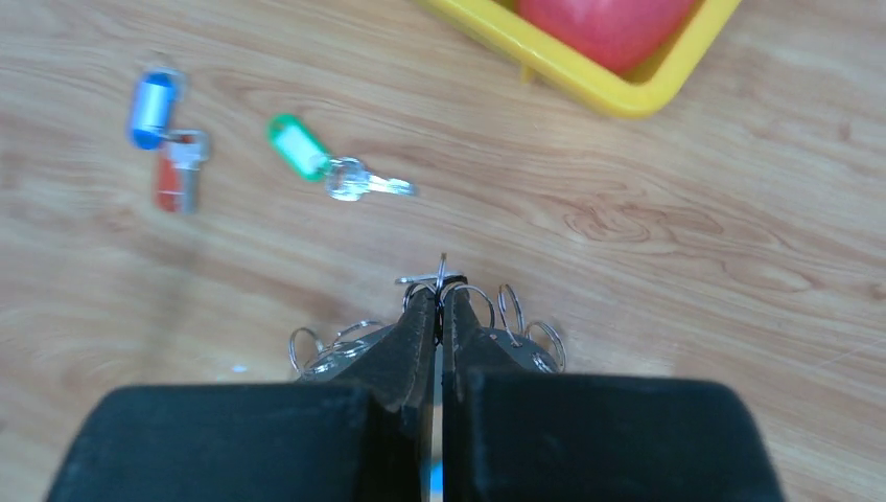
What's the green-tagged key's width, in millimetres?
=> 21mm.
How long does the green-tagged key measure from end to end, in millimetres?
=> 47mm.
Need depth of the green-tagged key from the camera. [millimetres]
=> 266mm.
